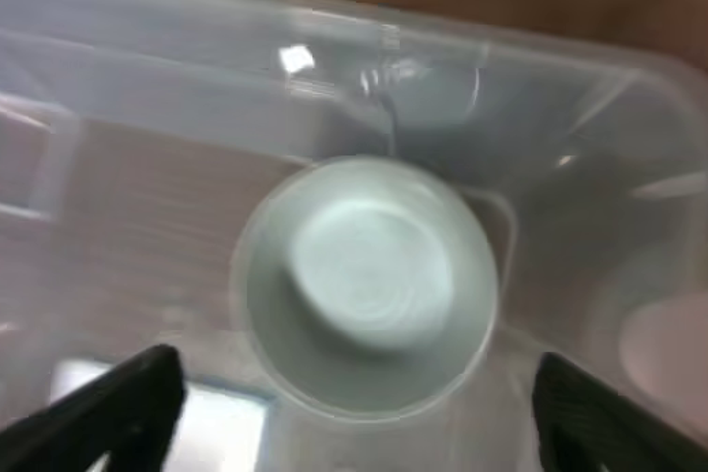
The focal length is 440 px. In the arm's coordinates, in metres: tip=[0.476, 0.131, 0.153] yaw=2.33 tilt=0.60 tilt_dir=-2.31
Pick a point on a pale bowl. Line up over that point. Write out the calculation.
Pale bowl: at (370, 288)
Spot straight below the gripper: (365, 334)
Offset right in the image ≈ 0.003 m
Offset up in the image ≈ 0.025 m
Image right, in the arm's axes = (cos(yaw), sin(yaw)) = (cos(2.33), sin(2.33)) = (-0.688, 0.725)
Image up, in the arm's axes = (-sin(yaw), cos(yaw)) = (-0.725, -0.688)
Move = offset right · image right + offset up · image up = 0.003 · (-0.688, 0.725) + 0.025 · (-0.725, -0.688) = (-0.020, -0.015) m
Target = tip + move = (0.476, 0.131) + (-0.020, -0.015) = (0.456, 0.116) m
Length of the move = √((-0.020)² + (-0.015)²) = 0.025 m
Lined up to begin with (within 0.02 m)? 0.025 ≥ 0.02, so no
